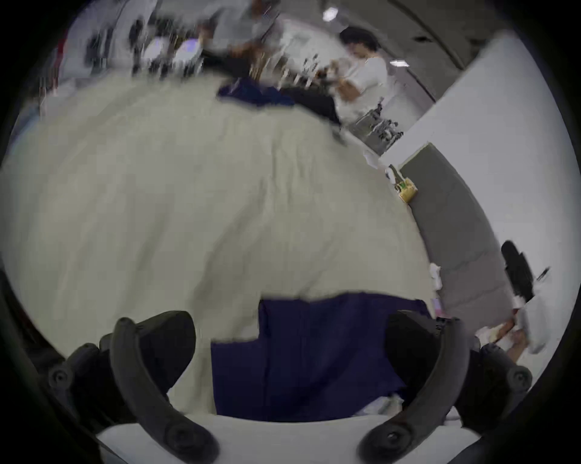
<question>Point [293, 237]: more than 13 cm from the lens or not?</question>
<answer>Yep.</answer>
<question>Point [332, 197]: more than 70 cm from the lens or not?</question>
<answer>Nope.</answer>
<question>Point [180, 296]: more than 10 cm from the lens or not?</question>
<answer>Yep.</answer>
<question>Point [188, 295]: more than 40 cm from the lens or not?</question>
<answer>Nope.</answer>
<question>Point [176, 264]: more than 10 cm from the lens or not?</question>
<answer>Yep.</answer>
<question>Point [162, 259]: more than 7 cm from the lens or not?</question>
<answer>Yep.</answer>
